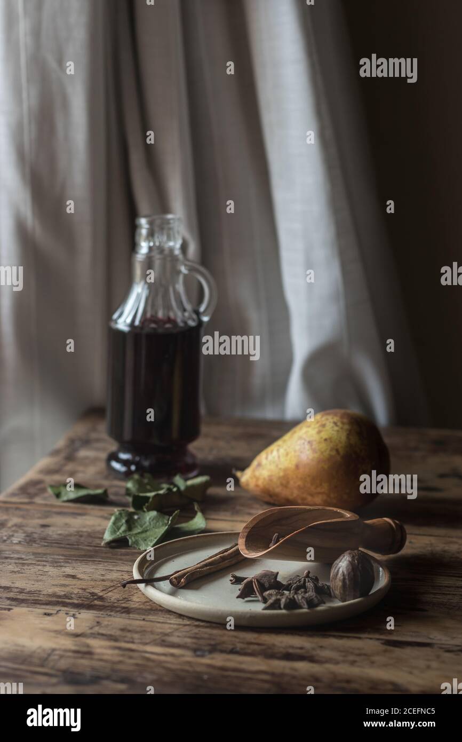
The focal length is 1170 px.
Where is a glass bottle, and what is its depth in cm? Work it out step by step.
Position in the image: (158, 356)
Endpoints: (151, 472), (169, 214)
Apparent span = sqrt((169 - 151)**2 + (472 - 214)**2) = 259 px
Real span ~ 18.2 cm
Distance from the camera = focal length * real span / apparent span = 1170 * 18.2 / 259 = 82.2 cm
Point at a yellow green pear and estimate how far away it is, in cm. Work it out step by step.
Position in the image: (319, 463)
Endpoints: (241, 485), (384, 443)
Apparent span = sqrt((384 - 241)**2 + (485 - 443)**2) = 149 px
Real span ~ 9.5 cm
Distance from the camera = focal length * real span / apparent span = 1170 * 9.5 / 149 = 74.6 cm
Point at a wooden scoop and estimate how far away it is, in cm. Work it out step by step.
Position in the image: (317, 534)
Endpoints: (239, 534), (404, 533)
Apparent span = sqrt((404 - 239)**2 + (534 - 533)**2) = 165 px
Real span ~ 9.5 cm
Distance from the camera = focal length * real span / apparent span = 1170 * 9.5 / 165 = 67.4 cm
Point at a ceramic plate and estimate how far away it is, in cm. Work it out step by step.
Position in the image: (224, 593)
Endpoints: (133, 571), (376, 602)
Apparent span = sqrt((376 - 133)**2 + (602 - 571)**2) = 245 px
Real span ~ 13.3 cm
Distance from the camera = focal length * real span / apparent span = 1170 * 13.3 / 245 = 63.5 cm
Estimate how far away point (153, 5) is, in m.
0.942
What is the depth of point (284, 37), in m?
0.931
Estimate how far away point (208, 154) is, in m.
1.001
